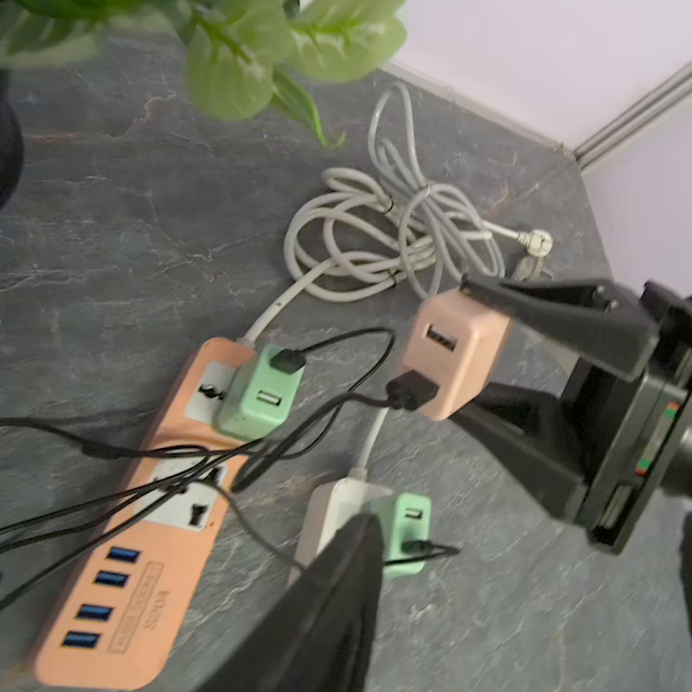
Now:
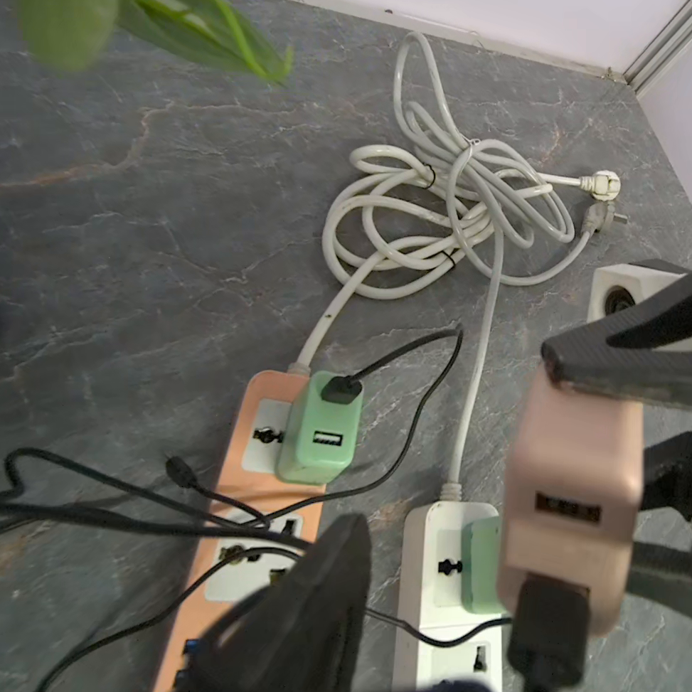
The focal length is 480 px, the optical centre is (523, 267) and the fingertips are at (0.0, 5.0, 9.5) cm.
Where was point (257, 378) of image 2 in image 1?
[210, 343]
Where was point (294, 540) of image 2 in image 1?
[215, 487]
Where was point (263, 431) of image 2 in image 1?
[207, 388]
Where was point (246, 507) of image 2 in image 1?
[190, 442]
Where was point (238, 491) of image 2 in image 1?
[178, 432]
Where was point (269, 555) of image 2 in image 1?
[196, 488]
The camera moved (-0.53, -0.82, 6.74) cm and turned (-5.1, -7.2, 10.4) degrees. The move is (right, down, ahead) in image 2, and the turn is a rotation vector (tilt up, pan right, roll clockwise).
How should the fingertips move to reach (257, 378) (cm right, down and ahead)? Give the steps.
In image 1: (210, 343)
Lens distortion: small
With the camera's turn undone = (210, 343) rotated by (5.1, 7.2, -10.4) degrees = (306, 342)
Shift in x = 306 − 257 = 49 px
Pixels from centre = 306 − 523 = -217 px
Depth = (focal length × move right − pixels from centre × move ahead) / shift = (480 × (-0.53) − (-217) × 6.74) / 49 = (-254.4 − (-1462.58)) / 49 = 1208.18 / 49 = 24.7 cm
Right of the camera ≈ -13.7 cm
Down from the camera ≈ 5.4 cm
From the fingertips = (right, down, depth) − fingertips = (-13.7, 5.4, 24.7) − (0.0, 5.0, 9.5) = (-13.7, 0.4, 15.2) cm
Between the fingers? no
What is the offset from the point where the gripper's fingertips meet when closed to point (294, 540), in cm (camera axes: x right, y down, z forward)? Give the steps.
In image 1: (215, 487)
Lens distortion: small
With the camera's turn undone = (215, 487) rotated by (5.1, 7.2, -10.4) degrees = (339, 467)
Shift in y = 467 − 540 = -73 px
Pixels from centre = 467 − 267 = 200 px
Depth = (focal length × move down − pixels from centre × move ahead) / shift = (480 × (-0.82) − 200 × 6.74) / (-73) = (-393.6 − 1348) / (-73) = -1741.6 / (-73) = 23.9 cm
Right of the camera ≈ -11.4 cm
Down from the camera ≈ 12.8 cm
From the fingertips = (right, down, depth) − fingertips = (-11.4, 12.8, 23.9) − (0.0, 5.0, 9.5) = (-11.4, 7.8, 14.4) cm
Between the fingers? no
